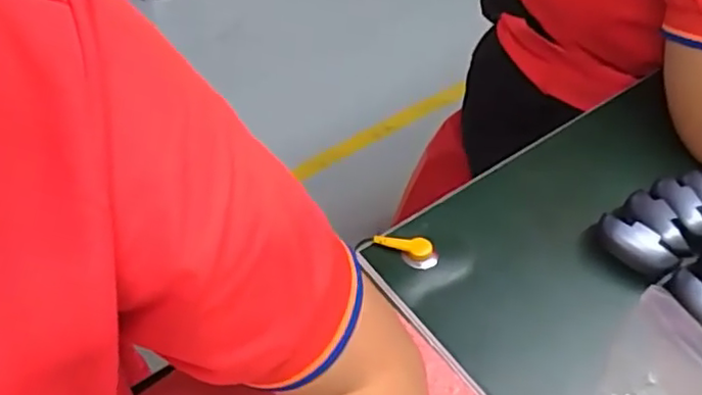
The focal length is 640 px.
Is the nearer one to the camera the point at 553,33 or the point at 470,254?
the point at 470,254

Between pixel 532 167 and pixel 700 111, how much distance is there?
5.18 inches

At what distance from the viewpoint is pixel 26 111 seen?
0.577ft

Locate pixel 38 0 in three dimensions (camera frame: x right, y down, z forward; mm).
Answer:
(-87, -55, 178)

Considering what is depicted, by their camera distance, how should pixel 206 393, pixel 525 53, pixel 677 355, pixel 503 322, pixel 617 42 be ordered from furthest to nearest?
pixel 525 53
pixel 617 42
pixel 503 322
pixel 206 393
pixel 677 355

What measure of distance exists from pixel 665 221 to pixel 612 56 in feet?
0.80

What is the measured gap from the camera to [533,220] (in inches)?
19.02

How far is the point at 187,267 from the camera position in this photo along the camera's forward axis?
22.9cm

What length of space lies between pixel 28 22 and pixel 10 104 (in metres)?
0.02

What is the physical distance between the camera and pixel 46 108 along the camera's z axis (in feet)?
0.58

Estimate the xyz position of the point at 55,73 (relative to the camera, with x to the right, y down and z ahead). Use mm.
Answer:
(-82, -34, 178)

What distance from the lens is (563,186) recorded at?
1.645ft

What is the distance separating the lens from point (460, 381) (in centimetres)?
38.8

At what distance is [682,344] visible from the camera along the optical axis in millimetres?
314

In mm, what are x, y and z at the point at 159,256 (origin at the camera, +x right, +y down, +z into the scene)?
(-66, 21, 221)

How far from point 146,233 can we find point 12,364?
5.9 cm

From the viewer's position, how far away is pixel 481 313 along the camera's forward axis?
17.10 inches

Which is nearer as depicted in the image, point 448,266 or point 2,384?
point 2,384

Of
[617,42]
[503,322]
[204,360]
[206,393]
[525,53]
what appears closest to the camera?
[204,360]

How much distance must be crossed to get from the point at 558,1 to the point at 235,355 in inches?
22.12

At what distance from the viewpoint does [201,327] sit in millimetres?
247

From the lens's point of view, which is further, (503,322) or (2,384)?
(503,322)

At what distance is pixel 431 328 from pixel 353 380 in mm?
126
